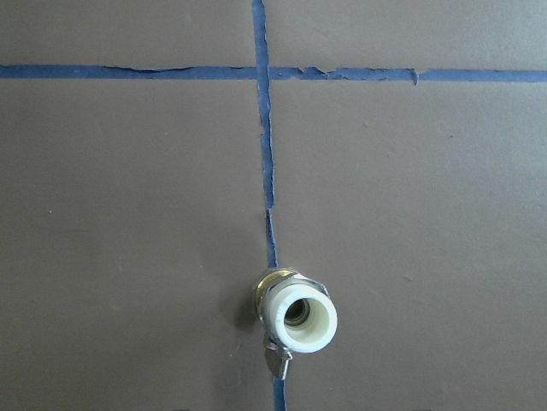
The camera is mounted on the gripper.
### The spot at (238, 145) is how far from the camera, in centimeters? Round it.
Around 30 cm.

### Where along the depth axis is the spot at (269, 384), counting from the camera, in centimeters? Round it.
About 29 cm.

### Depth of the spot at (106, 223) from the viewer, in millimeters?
Approximately 285 mm.

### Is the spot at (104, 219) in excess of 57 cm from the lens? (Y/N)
N

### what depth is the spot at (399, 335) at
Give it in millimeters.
313 mm from the camera.

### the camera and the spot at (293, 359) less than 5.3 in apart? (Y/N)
N

